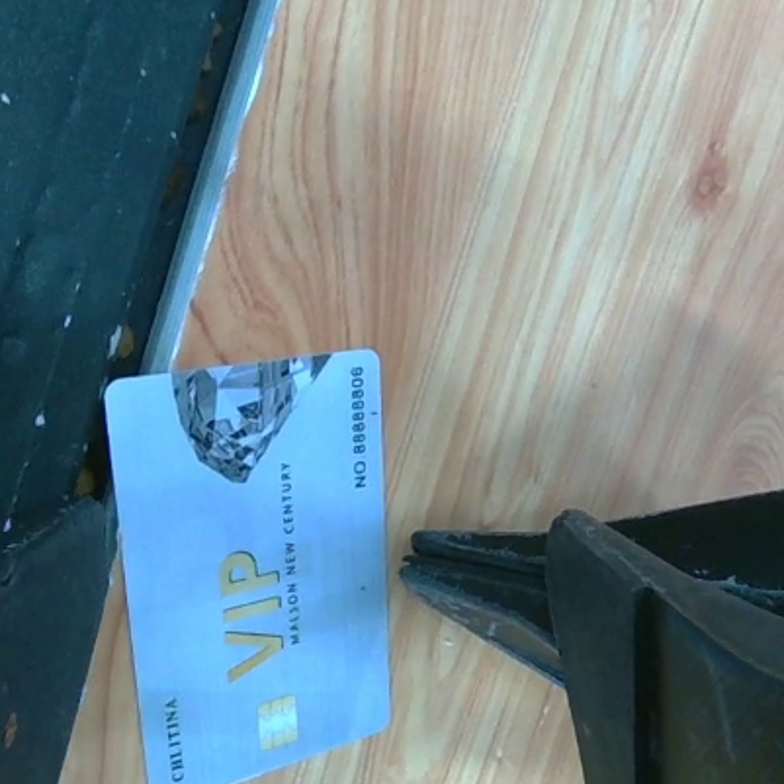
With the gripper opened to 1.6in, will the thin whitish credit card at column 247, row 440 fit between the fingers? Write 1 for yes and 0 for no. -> 0
